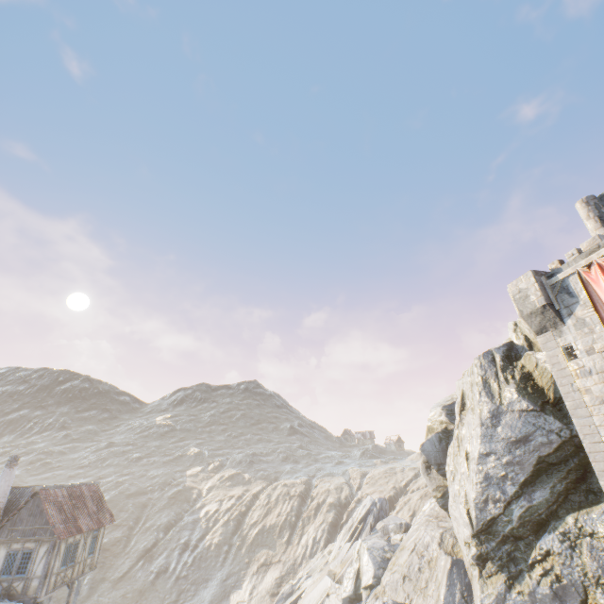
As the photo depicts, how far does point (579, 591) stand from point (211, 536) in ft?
154

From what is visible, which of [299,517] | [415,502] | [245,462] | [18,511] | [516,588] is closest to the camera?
[516,588]

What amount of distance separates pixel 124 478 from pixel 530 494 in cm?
7361

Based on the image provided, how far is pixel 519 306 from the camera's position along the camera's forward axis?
1536cm

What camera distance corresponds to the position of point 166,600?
35375 mm

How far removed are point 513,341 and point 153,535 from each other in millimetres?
55172

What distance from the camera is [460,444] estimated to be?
67.1 feet

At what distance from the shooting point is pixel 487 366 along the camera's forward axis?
19.4 metres

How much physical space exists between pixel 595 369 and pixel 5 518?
36.9 metres

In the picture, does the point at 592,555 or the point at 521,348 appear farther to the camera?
the point at 521,348

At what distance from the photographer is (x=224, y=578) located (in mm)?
38406

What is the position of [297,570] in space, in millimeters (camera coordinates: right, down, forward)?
(-534, 33784, 38000)

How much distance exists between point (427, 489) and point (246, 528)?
2828cm

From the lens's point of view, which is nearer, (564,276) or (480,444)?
(564,276)

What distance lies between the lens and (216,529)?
1836 inches

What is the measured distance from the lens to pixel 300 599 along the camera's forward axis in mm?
31281

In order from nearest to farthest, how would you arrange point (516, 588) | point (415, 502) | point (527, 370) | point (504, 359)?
point (516, 588) < point (527, 370) < point (504, 359) < point (415, 502)

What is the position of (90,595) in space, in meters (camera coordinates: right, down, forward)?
(-25.04, 34.74, 35.69)

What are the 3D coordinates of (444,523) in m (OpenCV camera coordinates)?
(11.38, 17.61, 24.03)

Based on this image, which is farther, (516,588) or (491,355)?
(491,355)

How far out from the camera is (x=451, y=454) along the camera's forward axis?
2172 centimetres

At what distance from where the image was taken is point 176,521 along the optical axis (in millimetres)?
49750

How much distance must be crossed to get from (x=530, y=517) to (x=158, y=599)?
140ft
